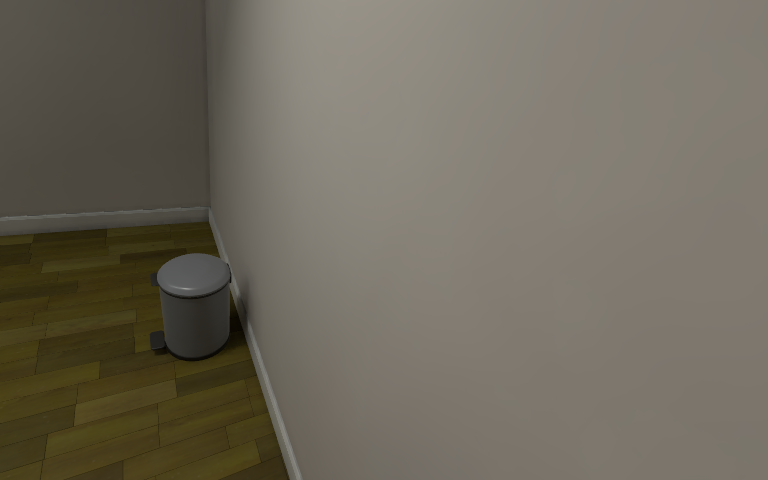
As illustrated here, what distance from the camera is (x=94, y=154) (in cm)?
188.0

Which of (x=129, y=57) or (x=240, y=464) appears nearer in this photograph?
(x=240, y=464)

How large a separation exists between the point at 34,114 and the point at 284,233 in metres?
1.522

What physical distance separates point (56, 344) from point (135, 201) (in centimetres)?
89.2

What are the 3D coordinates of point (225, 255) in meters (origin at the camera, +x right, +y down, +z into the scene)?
(-0.823, 0.081, 1.965)

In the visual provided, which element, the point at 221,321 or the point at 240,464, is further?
the point at 221,321

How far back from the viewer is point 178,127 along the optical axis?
1.993 meters

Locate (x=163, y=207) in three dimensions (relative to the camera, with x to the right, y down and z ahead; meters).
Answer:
(-1.275, -0.188, 2.188)

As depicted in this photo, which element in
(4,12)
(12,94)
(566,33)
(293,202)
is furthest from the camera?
(12,94)

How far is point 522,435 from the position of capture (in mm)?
402

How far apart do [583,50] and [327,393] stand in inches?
33.10

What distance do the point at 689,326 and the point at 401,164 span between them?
1.230ft

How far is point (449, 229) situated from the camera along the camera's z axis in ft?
1.534

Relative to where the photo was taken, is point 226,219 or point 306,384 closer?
point 306,384

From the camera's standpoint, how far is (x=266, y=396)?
1.428 meters

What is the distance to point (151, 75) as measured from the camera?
1.812 metres

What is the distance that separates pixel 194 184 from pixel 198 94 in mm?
515

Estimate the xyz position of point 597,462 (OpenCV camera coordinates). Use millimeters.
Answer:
(188, 196, 333)

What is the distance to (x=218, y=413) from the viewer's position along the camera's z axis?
137.5 centimetres

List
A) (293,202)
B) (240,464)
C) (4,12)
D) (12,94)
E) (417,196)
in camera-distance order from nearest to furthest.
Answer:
1. (417,196)
2. (293,202)
3. (240,464)
4. (4,12)
5. (12,94)

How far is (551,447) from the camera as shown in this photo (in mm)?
372

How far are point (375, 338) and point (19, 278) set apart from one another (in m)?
1.901

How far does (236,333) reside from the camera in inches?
66.51
